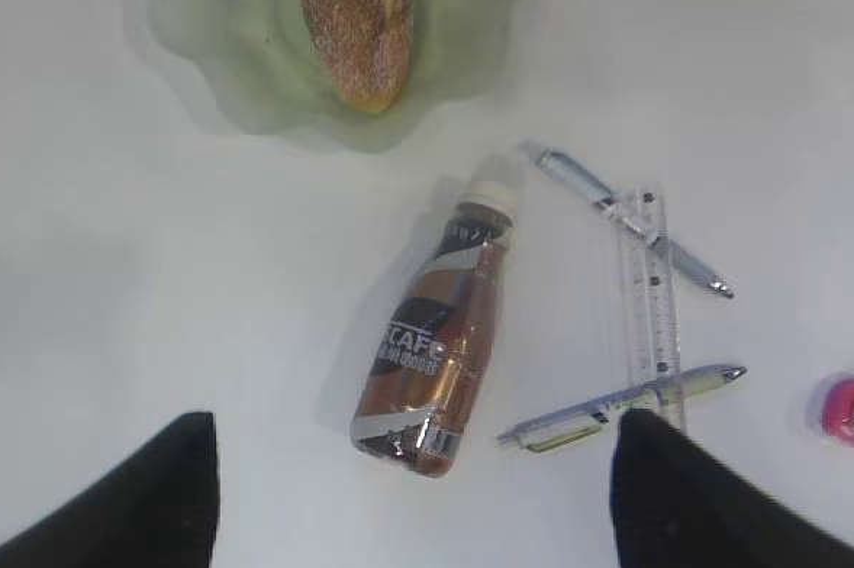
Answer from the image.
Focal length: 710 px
In 3D, how far are the fingertips from the pen seen at (544, 433)?
12.0 in
How far forward along the approach axis does the pink sharpener sit relative to the gripper's fingertips?
9.8 in
Lateral shift needed to align the end effector with the pink sharpener?
right 9.6 in
